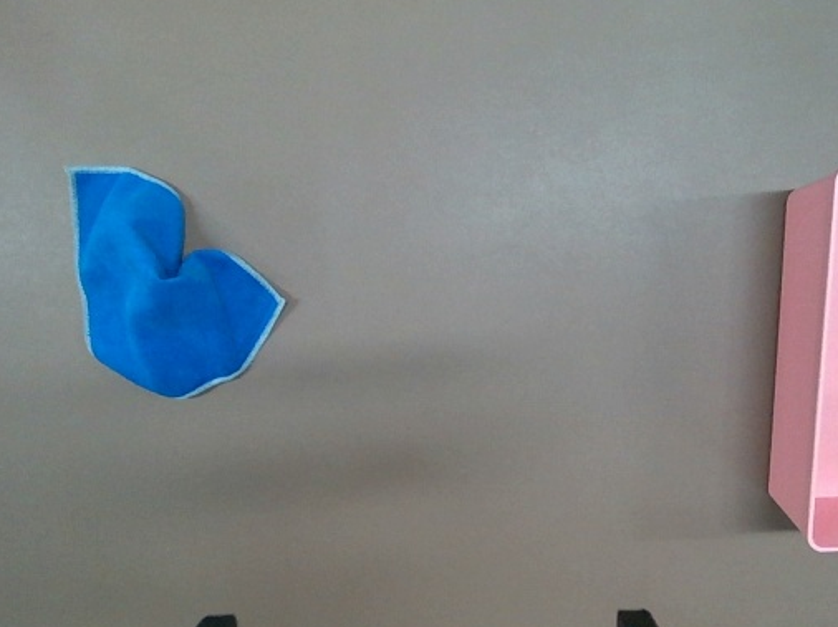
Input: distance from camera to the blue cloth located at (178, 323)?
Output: 0.580 m
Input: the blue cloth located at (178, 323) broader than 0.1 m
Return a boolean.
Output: True
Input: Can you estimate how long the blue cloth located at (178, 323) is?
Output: 0.215 m
